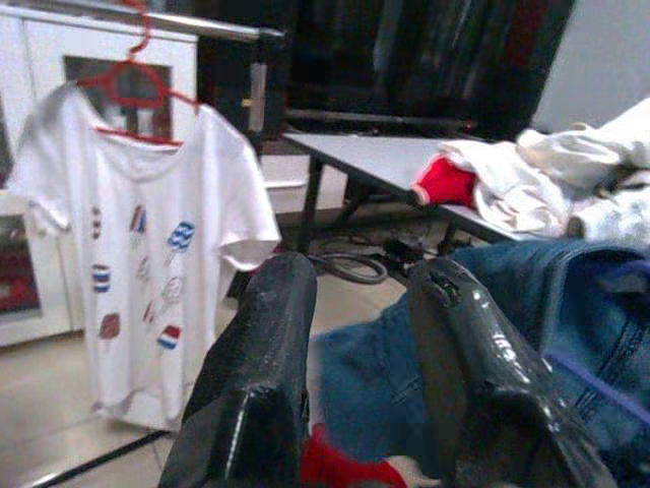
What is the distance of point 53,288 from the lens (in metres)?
1.066

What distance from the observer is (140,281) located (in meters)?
0.698

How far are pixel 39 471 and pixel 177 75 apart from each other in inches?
36.81

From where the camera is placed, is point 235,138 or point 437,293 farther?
point 235,138

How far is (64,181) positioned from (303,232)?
1.606 ft

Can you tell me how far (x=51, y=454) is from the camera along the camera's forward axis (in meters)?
0.878

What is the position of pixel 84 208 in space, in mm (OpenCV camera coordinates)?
(-387, -59, 647)

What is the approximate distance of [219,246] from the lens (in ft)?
2.144

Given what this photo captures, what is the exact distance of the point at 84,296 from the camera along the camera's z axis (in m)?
0.702

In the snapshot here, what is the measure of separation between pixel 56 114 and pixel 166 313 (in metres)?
0.353

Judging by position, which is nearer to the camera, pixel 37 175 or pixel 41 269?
pixel 37 175

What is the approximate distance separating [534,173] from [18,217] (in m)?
1.092

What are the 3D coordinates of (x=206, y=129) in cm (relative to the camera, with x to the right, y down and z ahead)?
(-17.2, -16.4, 57.6)

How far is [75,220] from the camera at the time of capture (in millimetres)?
649

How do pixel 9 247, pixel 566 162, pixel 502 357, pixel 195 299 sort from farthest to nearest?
pixel 9 247 → pixel 195 299 → pixel 566 162 → pixel 502 357

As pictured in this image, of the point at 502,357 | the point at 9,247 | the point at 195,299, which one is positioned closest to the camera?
the point at 502,357

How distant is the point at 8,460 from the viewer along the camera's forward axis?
2.826 feet

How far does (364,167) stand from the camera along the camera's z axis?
725 millimetres

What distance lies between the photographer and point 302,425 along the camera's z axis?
0.066 metres

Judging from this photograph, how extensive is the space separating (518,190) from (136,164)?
1.848 ft

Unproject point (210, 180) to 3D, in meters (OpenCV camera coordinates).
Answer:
(-0.176, -0.097, 0.609)

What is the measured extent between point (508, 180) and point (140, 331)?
0.663 metres
